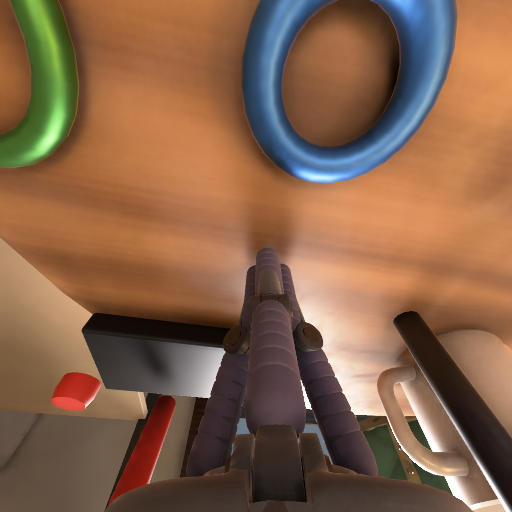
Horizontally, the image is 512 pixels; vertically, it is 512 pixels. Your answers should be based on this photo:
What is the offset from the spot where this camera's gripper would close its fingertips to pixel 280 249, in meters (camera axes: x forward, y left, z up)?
(0.007, -0.008, 0.017)

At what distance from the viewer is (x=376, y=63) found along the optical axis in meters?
0.09

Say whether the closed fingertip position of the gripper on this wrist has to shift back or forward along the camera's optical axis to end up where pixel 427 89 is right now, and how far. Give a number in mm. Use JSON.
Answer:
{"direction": "back", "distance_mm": 52}

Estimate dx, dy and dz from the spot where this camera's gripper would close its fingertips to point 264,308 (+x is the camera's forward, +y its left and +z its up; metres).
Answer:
(-0.053, 0.005, -0.006)

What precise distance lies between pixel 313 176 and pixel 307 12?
5.1 centimetres

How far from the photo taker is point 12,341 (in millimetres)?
578

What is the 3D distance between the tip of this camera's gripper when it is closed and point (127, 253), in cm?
9.0

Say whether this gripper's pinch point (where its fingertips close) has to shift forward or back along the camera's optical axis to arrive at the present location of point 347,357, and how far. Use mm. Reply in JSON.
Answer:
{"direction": "forward", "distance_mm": 75}

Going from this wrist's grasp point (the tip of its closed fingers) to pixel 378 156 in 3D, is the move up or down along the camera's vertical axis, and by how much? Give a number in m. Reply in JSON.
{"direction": "up", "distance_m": 0.054}

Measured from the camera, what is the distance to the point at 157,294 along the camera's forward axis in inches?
6.36

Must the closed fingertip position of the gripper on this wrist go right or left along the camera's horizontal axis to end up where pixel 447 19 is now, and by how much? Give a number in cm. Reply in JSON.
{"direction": "right", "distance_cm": 5.2}

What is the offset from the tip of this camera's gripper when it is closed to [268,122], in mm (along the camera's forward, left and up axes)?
(-46, 3, 64)

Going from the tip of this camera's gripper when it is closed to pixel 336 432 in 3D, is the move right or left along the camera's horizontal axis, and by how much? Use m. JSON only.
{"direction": "right", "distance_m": 0.019}

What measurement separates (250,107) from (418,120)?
6.4cm

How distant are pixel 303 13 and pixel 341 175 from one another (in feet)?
0.18

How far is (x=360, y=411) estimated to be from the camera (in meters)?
0.28

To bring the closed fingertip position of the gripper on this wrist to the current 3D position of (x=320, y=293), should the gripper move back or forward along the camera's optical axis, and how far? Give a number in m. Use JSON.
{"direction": "forward", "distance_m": 0.028}

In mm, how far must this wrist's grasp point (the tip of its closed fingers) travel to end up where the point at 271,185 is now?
52

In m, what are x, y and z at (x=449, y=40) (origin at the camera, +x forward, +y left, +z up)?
(0.073, -0.063, 0.070)

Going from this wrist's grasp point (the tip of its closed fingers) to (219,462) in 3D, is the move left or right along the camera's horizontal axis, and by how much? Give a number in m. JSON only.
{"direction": "left", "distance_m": 0.019}
